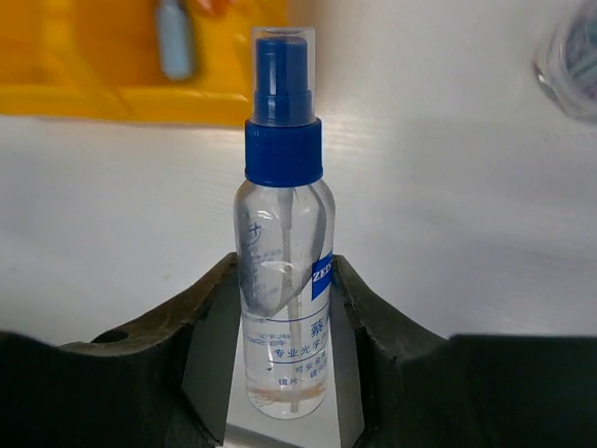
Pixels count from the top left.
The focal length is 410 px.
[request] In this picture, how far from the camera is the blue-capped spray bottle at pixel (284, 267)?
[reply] From where the picture was taken, the blue-capped spray bottle at pixel (284, 267) is about 11.9 cm away.
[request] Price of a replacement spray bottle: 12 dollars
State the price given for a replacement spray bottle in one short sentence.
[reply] A replacement spray bottle costs 12 dollars.
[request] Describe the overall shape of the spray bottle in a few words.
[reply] Tall, slim cylinder with rounded shoulders
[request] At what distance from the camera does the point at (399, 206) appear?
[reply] The estimated depth of the point at (399, 206) from the camera is 26.3 cm.
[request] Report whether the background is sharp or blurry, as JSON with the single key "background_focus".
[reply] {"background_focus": "blurry"}
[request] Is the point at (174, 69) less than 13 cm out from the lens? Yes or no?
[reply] No
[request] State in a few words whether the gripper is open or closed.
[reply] Closed around a bottle
